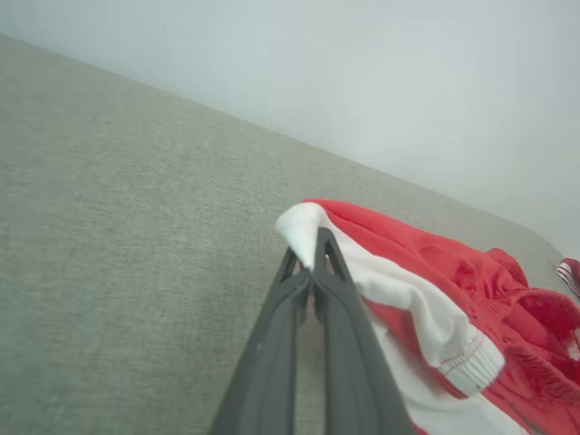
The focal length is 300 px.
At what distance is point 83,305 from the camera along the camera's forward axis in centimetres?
13.3

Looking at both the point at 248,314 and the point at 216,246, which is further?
the point at 216,246

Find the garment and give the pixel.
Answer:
[463, 284]

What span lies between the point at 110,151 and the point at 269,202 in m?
0.114

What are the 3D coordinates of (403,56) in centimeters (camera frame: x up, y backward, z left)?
(24.7, -44.1, -17.4)

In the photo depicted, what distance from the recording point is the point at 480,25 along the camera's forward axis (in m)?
0.415

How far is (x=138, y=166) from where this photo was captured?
0.669ft

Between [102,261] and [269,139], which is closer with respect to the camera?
[102,261]

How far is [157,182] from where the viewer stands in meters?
0.200

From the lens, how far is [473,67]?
455 mm

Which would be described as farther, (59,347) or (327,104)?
(327,104)

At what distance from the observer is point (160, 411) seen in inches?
4.64

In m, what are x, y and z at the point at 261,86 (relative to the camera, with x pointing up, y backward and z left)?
(0.202, -0.459, 0.042)

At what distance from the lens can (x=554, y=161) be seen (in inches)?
23.41

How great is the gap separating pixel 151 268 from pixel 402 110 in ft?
1.590

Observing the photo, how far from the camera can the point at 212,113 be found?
302mm

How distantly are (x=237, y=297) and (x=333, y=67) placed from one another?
0.405m

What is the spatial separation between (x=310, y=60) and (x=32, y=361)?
1.494 ft
